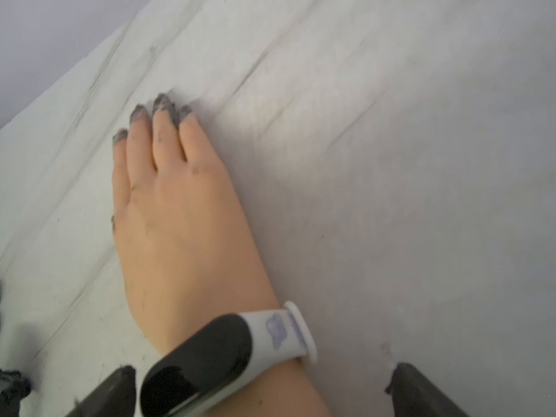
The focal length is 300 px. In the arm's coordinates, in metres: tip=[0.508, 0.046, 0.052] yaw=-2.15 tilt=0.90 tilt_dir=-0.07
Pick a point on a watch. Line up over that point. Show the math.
Watch: at (205, 366)
Going straight down, the gripper lands at: (261, 381)
Error right in the image ≈ -0.012 m
Error up in the image ≈ 0.005 m
Image right, in the arm's axes = (cos(yaw), sin(yaw)) = (cos(-2.15), sin(-2.15)) = (-0.547, -0.837)
Image up, in the arm's axes = (-sin(yaw), cos(yaw)) = (0.837, -0.547)
Move = error right × image right + error up × image up = -0.012 × (-0.547, -0.837) + 0.005 × (0.837, -0.547) = (0.011, 0.007) m
New position = tip + move = (0.508, 0.046) + (0.011, 0.007) = (0.519, 0.053) m
Length of the move = √(0.011² + 0.007²) = 0.013 m
Lined up to begin with (within 0.02 m)? 0.013 < 0.02, so yes
